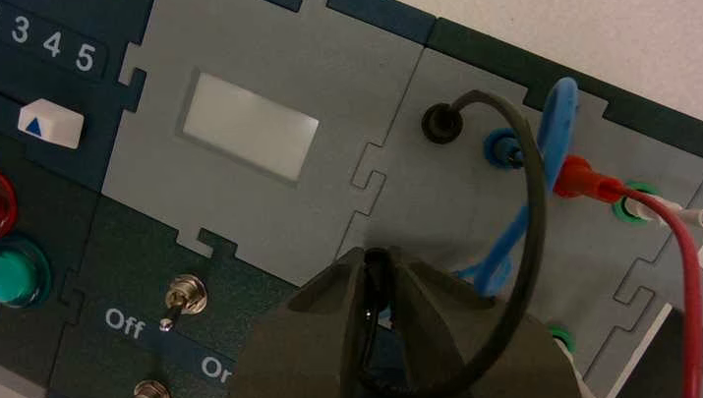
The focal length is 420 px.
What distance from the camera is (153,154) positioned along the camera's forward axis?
0.163 m

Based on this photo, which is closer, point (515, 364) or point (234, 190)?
point (515, 364)

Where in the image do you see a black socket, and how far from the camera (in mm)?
(442, 125), 141 mm

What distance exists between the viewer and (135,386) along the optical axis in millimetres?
186

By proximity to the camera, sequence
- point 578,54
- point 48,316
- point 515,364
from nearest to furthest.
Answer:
1. point 515,364
2. point 578,54
3. point 48,316

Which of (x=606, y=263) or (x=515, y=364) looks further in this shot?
(x=606, y=263)

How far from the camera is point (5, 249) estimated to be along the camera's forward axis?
178 millimetres

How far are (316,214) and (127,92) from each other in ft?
0.287

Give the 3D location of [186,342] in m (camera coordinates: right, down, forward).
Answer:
(-0.070, 0.061, 0.177)

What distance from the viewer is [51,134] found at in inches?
6.05

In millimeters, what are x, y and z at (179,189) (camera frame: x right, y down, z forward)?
(-68, -4, 164)

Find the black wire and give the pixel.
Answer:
(533, 251)

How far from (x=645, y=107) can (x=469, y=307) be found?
9.8 cm

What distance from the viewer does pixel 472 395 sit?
6.9 cm

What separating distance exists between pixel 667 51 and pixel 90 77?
204 mm

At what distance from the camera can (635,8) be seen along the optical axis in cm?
13.0

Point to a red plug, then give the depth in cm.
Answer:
(583, 179), 12.6 cm

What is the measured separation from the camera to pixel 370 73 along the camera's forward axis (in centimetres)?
14.5

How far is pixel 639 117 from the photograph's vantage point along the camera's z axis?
5.29 inches

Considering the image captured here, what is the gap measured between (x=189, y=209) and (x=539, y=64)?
0.453 feet

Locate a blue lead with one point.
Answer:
(557,132)
